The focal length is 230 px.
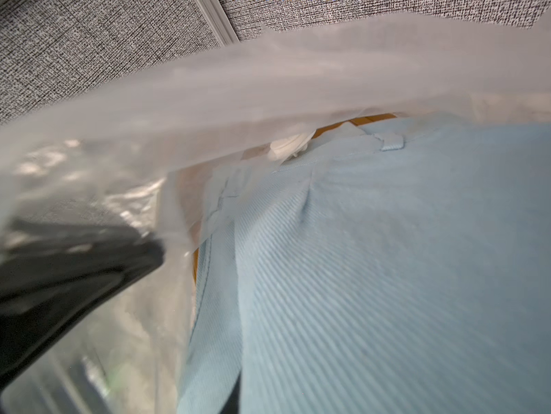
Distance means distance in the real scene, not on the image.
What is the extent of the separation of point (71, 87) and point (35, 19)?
11.2cm

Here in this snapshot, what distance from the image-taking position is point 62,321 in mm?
75

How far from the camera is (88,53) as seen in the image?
52.1 cm

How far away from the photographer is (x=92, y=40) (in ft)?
1.703

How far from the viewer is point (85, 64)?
1.716 ft

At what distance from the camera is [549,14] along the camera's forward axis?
0.303m

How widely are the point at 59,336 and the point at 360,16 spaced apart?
0.605 meters

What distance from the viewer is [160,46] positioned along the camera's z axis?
61.3 cm

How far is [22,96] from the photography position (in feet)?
1.554

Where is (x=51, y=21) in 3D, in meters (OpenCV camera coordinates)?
(-0.439, -0.340, 0.470)

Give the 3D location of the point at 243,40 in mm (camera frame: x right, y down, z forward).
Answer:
(-89, -451, 665)

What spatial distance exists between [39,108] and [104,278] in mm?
629

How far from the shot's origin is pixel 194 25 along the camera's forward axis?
0.650 m

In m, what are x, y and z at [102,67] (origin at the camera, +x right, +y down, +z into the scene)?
(-0.395, -0.297, 0.544)

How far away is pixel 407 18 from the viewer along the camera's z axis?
414mm
